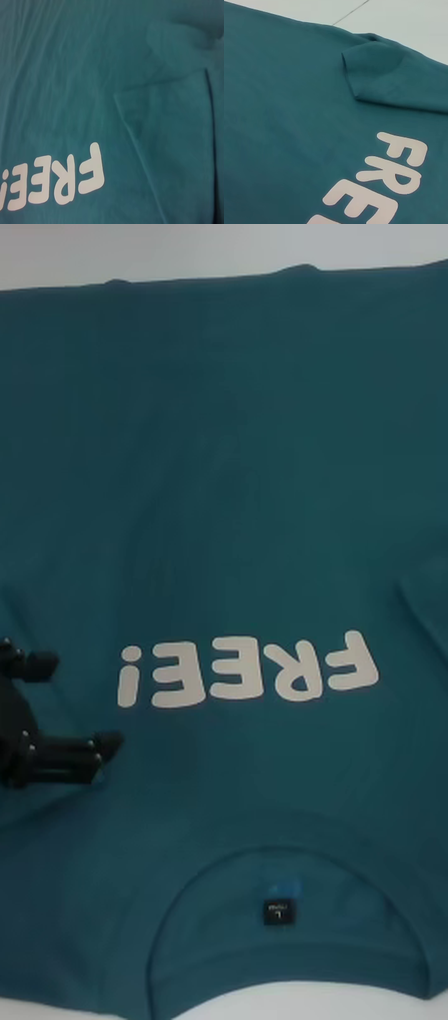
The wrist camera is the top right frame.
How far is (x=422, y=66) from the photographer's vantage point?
47.6 centimetres

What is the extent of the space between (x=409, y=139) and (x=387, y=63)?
134 millimetres

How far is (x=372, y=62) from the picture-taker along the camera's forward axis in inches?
19.08

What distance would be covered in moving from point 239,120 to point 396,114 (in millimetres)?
154

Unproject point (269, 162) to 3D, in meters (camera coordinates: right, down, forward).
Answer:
(-0.057, 0.044, 0.352)

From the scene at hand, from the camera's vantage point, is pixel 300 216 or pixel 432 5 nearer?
pixel 300 216

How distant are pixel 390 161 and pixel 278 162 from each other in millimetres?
96

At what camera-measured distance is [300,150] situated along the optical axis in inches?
14.33

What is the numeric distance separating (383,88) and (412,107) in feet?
0.142

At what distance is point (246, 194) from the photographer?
0.323 m

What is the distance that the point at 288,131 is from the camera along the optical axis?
1.264 ft

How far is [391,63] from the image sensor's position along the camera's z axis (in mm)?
483

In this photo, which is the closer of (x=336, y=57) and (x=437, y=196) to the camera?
(x=437, y=196)

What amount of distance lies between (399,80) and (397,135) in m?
0.093

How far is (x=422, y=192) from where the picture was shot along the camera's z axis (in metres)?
0.327

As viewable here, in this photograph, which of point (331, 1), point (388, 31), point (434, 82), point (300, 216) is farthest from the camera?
point (331, 1)

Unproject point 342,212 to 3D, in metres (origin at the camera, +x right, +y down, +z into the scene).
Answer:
(0.005, 0.075, 0.310)

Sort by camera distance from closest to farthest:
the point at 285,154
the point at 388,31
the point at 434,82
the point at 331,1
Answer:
1. the point at 285,154
2. the point at 434,82
3. the point at 388,31
4. the point at 331,1

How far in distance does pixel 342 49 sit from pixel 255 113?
161 millimetres

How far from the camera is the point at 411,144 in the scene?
0.371 meters

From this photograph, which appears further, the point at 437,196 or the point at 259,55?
the point at 259,55

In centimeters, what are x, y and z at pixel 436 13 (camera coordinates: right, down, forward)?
(14.9, -14.6, 61.2)

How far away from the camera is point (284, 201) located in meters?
0.318
